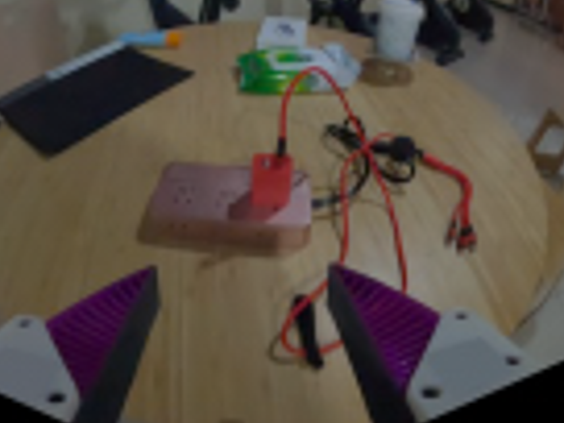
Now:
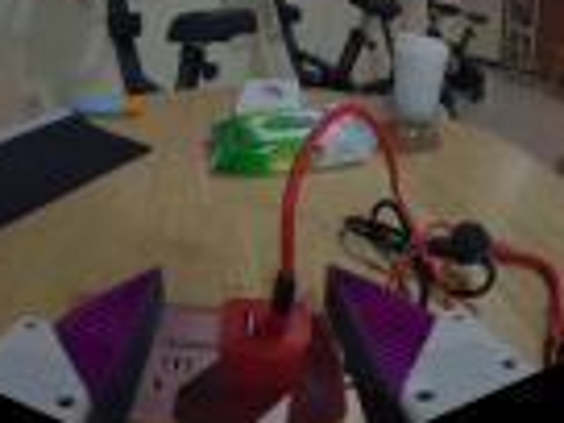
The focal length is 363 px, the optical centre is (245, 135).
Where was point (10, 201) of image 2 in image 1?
[94, 114]
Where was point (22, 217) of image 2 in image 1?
[107, 125]
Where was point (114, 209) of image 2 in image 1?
[173, 116]
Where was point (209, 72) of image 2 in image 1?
[230, 3]
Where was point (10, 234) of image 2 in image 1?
[101, 136]
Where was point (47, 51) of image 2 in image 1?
out of view
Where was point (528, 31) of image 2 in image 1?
out of view
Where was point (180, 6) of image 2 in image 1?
out of view
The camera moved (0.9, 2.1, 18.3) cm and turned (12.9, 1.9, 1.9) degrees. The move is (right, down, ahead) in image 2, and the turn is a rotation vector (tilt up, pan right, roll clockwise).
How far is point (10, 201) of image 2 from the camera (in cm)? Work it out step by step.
In image 1: (94, 114)
Lens distortion: too large to triangulate
Depth: about 33.6 cm
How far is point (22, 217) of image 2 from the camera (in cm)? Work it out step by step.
In image 1: (107, 125)
Lens distortion: too large to triangulate
Depth: about 31.6 cm
